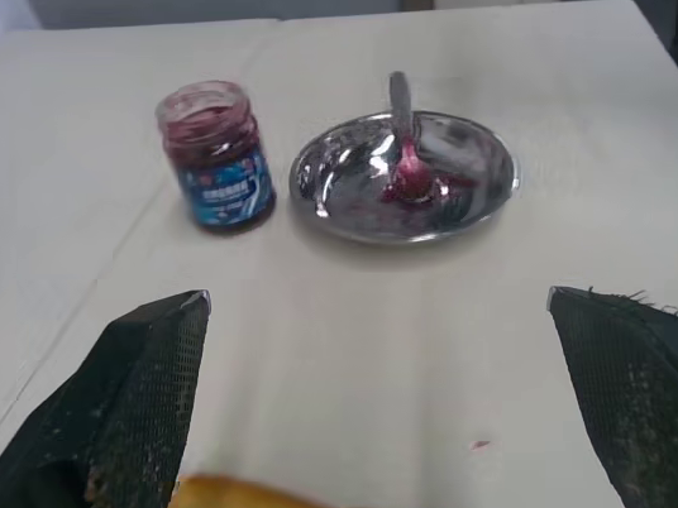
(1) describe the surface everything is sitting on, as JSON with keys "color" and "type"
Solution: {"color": "white", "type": "tabletop"}
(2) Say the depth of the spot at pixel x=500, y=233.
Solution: About 11.6 inches
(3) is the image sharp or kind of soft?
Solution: a bit soft and blurry
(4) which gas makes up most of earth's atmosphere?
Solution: nitrogen
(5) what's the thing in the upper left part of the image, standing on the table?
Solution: open glass jar with a blue label
